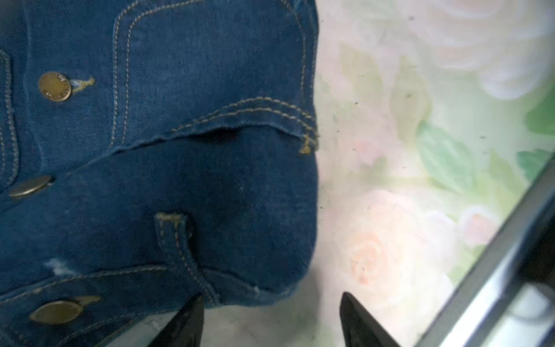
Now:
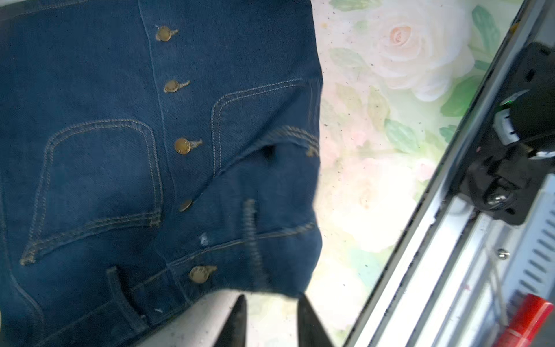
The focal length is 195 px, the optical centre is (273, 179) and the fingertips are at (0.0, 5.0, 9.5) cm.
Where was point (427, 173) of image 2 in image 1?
[483, 234]
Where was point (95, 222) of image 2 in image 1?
out of view
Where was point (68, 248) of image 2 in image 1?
out of view
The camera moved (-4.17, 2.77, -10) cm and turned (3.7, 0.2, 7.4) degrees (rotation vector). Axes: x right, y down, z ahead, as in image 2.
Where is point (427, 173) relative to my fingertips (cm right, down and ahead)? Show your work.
Match in image 1: (483, 234)
Lens distortion: small
With the camera's turn undone = (483, 234) rotated by (-3.7, -0.2, -7.4) degrees = (491, 219)
Disparity in x = 491 - 427 = 64 px
Pixels from centre = 491 - 273 = 218 px
Depth = (focal length · move right - pixels from centre · move ahead) / disparity = (195 · (-4.17) - 218 · (-10)) / 64 = (-813.15 - (-2180)) / 64 = 1366.85 / 64 = 21.4 cm
Right of the camera ≈ 17.1 cm
Down from the camera ≈ -0.7 cm
Offset = (right, down, depth) - fingertips = (17.1, -0.7, 21.4) - (0.0, 5.0, 9.5) = (17.1, -5.7, 11.9) cm
Between the fingers? no
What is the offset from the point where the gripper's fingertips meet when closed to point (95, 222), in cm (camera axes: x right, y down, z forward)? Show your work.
Match in image 1: out of view, so can't triangulate
Depth ≈ 17.8 cm
Right of the camera ≈ -16.4 cm
Down from the camera ≈ 3.6 cm
Offset = (right, down, depth) - fingertips = (-16.4, 3.6, 17.8) - (0.0, 5.0, 9.5) = (-16.4, -1.4, 8.3) cm
Between the fingers? no
